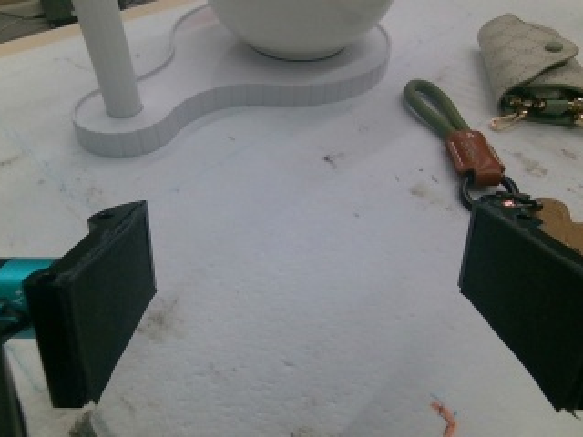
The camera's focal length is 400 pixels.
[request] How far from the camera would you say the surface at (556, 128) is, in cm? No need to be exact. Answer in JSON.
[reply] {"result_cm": 26}
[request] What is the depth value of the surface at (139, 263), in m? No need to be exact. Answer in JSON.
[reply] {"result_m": 0.09}
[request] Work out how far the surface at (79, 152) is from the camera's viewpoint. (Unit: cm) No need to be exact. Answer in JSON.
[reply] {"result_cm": 21}
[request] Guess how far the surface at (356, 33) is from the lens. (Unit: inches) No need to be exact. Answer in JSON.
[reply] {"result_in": 10}
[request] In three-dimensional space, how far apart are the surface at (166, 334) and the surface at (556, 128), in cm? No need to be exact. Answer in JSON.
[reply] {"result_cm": 27}
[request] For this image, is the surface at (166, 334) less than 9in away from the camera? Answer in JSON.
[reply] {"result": true}
